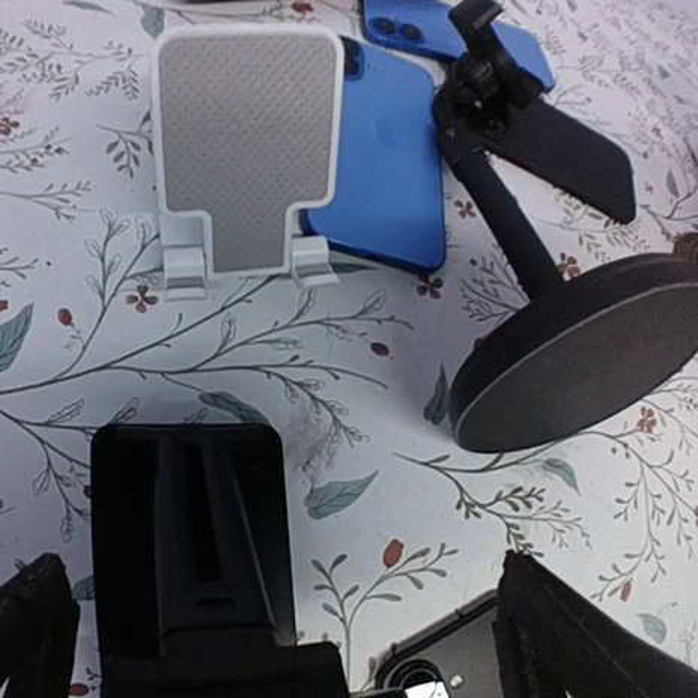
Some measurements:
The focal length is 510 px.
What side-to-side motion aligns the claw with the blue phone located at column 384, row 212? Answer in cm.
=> 4.5 centimeters right
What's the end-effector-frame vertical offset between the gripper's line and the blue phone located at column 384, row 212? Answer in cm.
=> 3.8 centimeters up
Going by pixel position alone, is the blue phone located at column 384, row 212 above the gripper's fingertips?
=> yes
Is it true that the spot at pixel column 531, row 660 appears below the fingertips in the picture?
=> yes
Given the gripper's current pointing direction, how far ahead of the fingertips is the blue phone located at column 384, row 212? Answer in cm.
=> 16.6 centimeters
